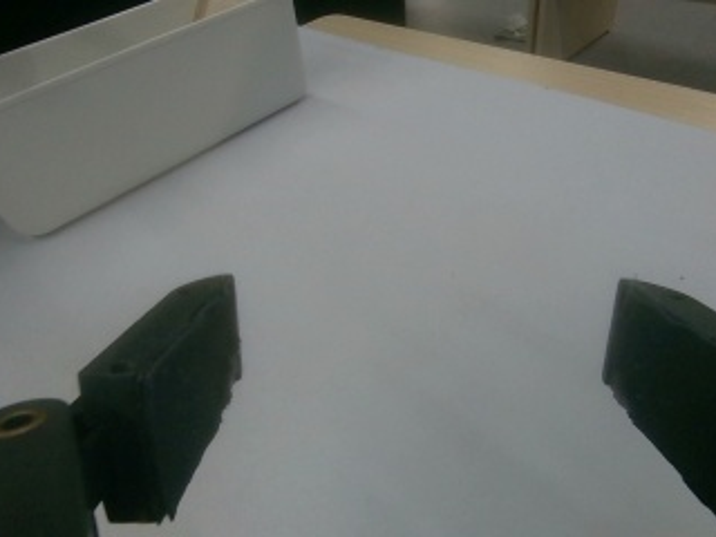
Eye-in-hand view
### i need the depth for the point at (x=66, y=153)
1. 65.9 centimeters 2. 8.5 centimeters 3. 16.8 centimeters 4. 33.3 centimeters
4

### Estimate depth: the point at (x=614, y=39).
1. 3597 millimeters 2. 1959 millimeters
2

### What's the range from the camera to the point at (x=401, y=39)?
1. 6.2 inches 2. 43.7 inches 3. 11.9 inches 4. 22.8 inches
4

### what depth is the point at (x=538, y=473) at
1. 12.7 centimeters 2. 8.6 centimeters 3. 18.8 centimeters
3

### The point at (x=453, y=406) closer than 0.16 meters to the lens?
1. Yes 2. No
2

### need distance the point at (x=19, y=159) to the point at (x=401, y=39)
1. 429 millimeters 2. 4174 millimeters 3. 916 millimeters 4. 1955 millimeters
1

